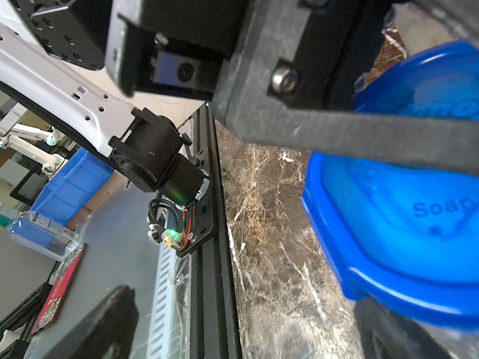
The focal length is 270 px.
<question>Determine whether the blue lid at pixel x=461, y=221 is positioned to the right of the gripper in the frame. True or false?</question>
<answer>True.</answer>
